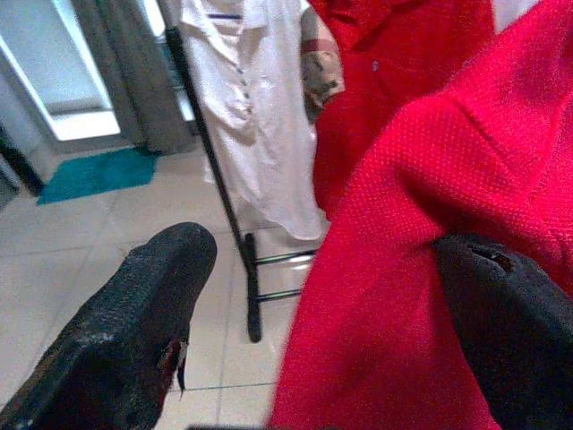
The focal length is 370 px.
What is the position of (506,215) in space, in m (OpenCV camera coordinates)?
(0.054, -0.001, 0.090)

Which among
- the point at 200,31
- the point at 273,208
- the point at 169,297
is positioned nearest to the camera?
the point at 169,297

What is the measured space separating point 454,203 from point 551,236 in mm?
27

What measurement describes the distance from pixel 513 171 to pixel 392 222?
0.106ft

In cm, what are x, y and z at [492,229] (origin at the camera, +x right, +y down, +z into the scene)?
(5.2, 0.3, 9.3)

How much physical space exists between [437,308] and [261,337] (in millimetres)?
894

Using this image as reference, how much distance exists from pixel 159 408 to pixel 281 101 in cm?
61.6

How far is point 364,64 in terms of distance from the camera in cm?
67.5

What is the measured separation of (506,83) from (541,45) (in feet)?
0.043

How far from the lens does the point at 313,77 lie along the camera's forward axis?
55.3cm

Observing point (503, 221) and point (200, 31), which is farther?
point (200, 31)

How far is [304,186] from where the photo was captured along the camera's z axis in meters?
0.732

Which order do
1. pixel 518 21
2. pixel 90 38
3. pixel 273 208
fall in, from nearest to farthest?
pixel 518 21, pixel 273 208, pixel 90 38

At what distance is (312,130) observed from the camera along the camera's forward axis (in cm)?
64.4

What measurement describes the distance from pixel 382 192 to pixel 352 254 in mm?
18

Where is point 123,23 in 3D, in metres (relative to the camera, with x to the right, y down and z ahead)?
(-0.556, -0.647, 1.189)

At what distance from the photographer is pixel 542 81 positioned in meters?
0.093

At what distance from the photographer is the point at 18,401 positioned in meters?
0.051

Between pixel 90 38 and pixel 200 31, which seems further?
pixel 90 38

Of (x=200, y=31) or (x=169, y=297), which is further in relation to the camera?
(x=200, y=31)

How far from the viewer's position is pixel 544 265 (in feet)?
0.314

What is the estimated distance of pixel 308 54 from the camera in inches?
21.19

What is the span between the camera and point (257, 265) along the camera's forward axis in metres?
1.104
